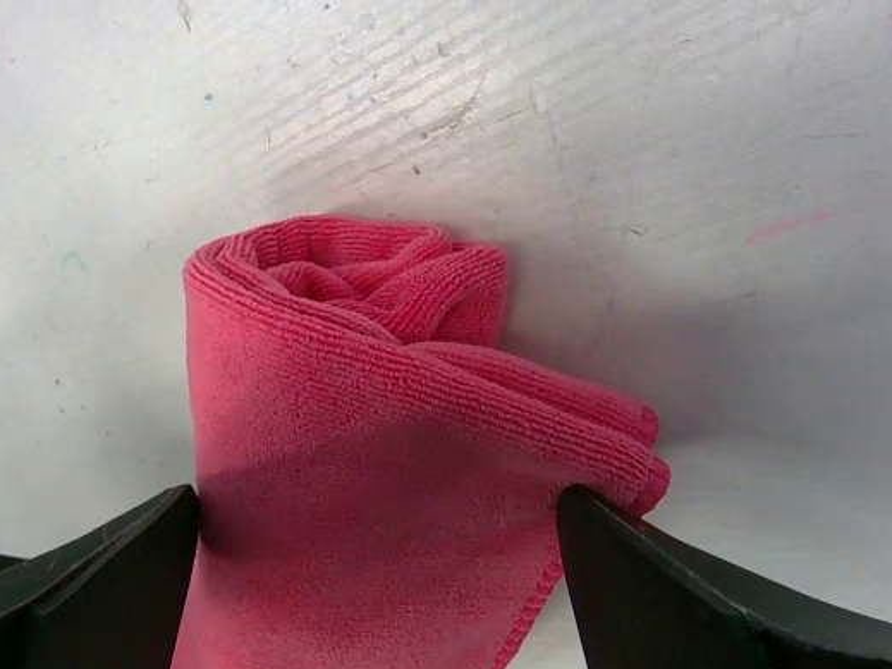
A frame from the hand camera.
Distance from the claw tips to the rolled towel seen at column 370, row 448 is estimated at 0.021 m.
